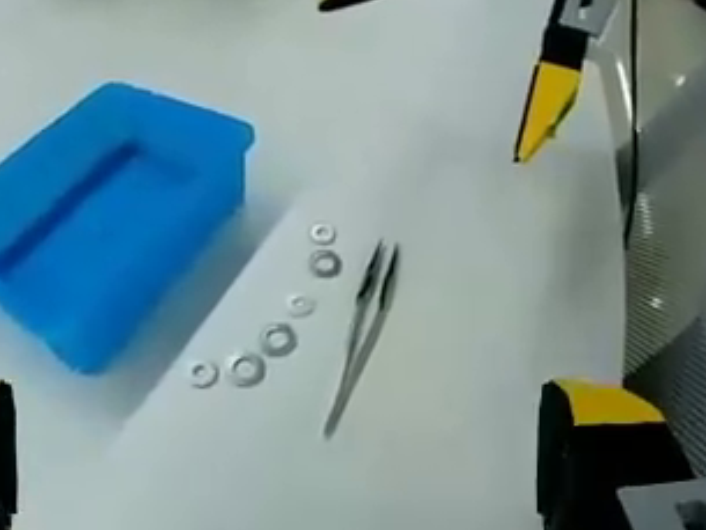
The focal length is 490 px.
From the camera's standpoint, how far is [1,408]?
0.261ft

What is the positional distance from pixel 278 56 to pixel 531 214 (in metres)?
0.272

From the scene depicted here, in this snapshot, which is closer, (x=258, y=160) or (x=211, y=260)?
(x=211, y=260)

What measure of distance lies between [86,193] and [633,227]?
41.3 centimetres

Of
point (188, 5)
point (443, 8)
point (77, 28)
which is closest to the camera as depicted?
point (77, 28)

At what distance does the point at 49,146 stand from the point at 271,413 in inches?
8.11

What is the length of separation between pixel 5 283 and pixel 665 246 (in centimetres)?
44.5

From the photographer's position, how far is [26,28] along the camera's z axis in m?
0.424

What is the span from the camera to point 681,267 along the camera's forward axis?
29.4 centimetres

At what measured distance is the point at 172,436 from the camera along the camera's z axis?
206 millimetres

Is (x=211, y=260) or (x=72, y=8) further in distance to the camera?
(x=72, y=8)

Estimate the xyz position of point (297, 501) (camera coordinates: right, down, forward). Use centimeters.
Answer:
(-2.0, 10.6, 19.8)

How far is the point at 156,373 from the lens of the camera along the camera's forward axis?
8.80 inches

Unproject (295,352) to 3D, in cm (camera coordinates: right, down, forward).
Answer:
(-2.8, 4.5, 24.3)

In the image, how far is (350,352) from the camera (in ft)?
0.812

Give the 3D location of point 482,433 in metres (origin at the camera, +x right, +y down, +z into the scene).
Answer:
(0.066, 0.085, 0.227)

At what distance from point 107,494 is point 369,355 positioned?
144 millimetres

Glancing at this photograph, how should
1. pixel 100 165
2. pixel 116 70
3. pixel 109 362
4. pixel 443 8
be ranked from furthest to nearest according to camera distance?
1. pixel 443 8
2. pixel 116 70
3. pixel 100 165
4. pixel 109 362

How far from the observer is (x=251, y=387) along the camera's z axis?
8.98 inches

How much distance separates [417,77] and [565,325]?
26.9cm

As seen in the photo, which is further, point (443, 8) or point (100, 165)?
point (443, 8)

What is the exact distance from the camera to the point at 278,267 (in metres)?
0.276

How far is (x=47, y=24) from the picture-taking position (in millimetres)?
436
